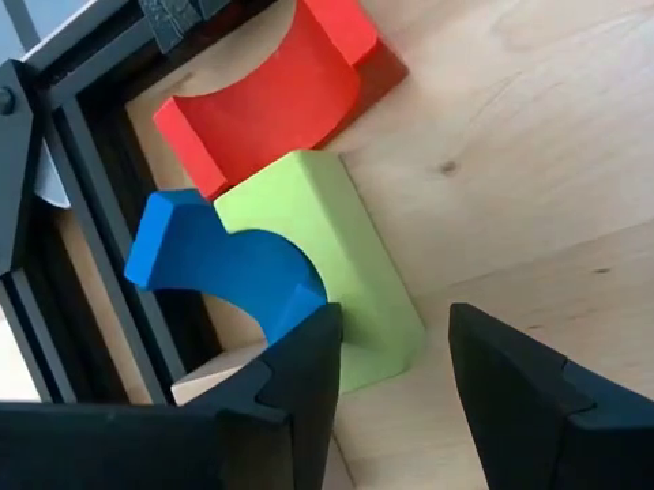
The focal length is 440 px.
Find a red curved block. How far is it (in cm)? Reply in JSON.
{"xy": [269, 94], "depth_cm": 12.7}
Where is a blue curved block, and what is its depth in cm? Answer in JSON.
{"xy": [221, 259], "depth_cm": 12.7}
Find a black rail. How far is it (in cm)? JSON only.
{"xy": [89, 204], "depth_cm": 14.6}
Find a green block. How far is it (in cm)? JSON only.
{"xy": [337, 259], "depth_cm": 10.8}
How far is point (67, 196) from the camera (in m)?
0.148
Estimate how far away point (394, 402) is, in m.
0.141
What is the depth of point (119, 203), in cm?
14.1
